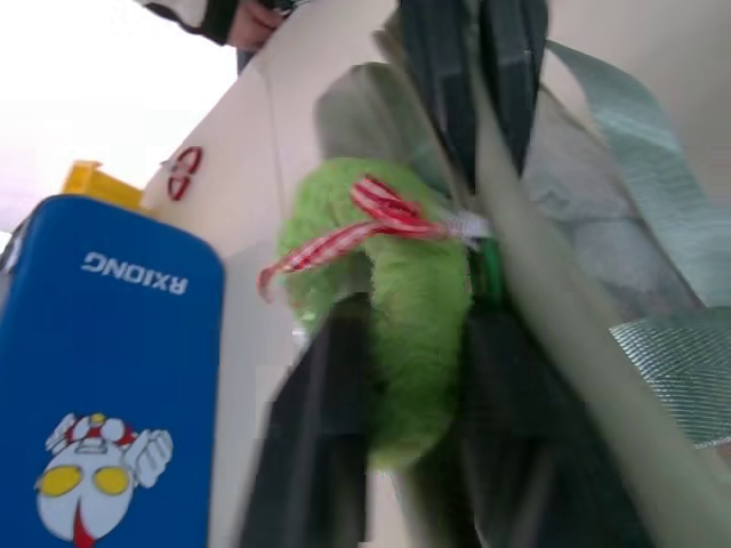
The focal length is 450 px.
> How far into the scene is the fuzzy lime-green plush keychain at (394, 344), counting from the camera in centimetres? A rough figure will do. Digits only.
7
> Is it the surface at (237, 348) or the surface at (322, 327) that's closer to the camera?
surface at (322, 327)
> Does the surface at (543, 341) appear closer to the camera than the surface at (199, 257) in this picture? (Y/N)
Y
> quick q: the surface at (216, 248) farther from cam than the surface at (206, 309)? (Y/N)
Y
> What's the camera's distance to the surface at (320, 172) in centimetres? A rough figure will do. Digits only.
10
